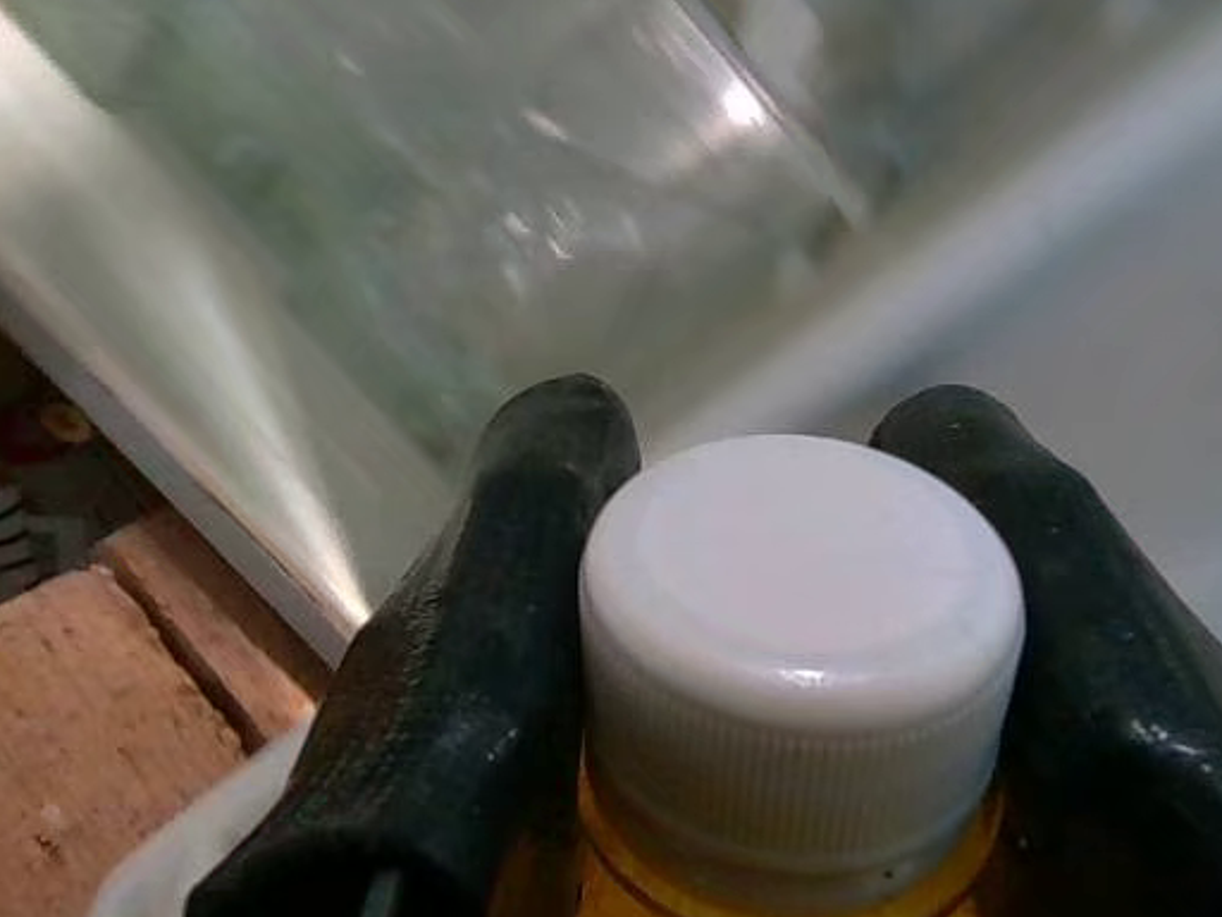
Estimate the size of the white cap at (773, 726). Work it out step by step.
Physical size ≈ 3.2 cm
Edges: (734, 901), (838, 443)
Apparent size = √((838 − 734)² + (901 − 443)²) = 470 px
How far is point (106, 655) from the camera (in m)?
0.310
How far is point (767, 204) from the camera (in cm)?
34.0
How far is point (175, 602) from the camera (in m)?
0.332
